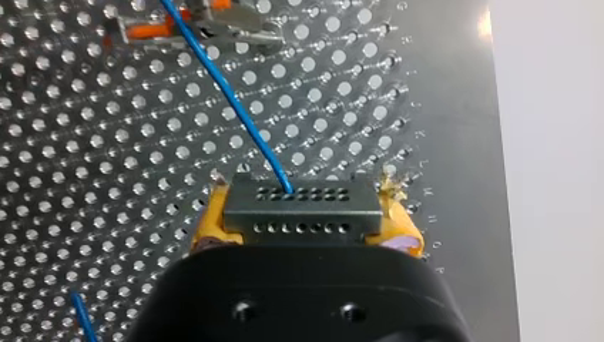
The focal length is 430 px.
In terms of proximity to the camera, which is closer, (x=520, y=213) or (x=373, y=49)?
(x=373, y=49)

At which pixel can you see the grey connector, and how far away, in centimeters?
(299, 204), 12.7 centimeters

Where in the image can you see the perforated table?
[440,143]

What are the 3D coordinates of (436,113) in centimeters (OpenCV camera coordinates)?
(8.9, -4.1, 27.8)

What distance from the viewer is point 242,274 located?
0.082m

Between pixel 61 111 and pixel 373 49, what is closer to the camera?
pixel 373 49

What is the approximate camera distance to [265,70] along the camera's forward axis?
28.3 cm

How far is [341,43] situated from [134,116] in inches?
5.99

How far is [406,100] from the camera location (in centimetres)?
27.8

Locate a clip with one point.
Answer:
[235, 24]

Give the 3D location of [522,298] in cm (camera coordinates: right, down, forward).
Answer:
(16.2, 8.9, 31.3)

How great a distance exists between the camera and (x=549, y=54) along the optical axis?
270 mm

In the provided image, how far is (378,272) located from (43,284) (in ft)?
1.176

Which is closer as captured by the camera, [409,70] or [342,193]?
[342,193]

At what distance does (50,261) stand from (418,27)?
32.7 centimetres

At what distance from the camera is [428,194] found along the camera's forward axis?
0.294 meters

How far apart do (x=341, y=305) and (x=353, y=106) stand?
0.221 m

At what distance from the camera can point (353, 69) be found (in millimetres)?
276

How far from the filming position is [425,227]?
301 millimetres

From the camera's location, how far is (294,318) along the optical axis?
72 mm

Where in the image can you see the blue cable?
(214,70)
